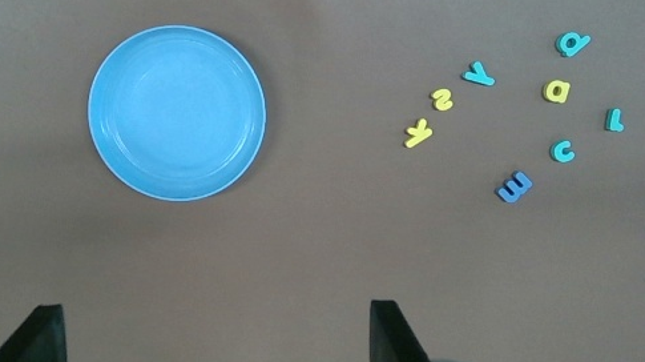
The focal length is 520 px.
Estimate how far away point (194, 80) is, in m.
0.586
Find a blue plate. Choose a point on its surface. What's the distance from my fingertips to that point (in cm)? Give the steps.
Where the fingertips would meet: pixel (220, 312), depth ~ 16.4 cm
Blue plate: pixel (176, 97), depth ~ 58.9 cm
Ahead = object depth - fingertip depth = 58.9 - 16.4 = 42.5 cm
Right of the fingertips ~ -7.7 cm
Down from the fingertips ~ -8.5 cm
Distance = sqrt(ahead**2 + right**2 + down**2) = sqrt(42.5**2 + (-7.7)**2 + (-8.5)**2) = 44.0 cm
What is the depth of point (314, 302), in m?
0.632
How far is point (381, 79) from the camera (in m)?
0.591
